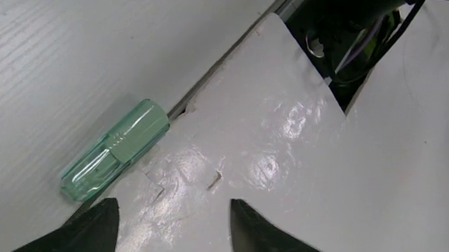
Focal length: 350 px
left or right for the translucent green handle at 113,150
Left, I think.
What distance along the pointing axis separates the jaws from the translucent green handle at 113,150? (Unit: millimetres) A rough figure will do.
About 63 mm, forward only.
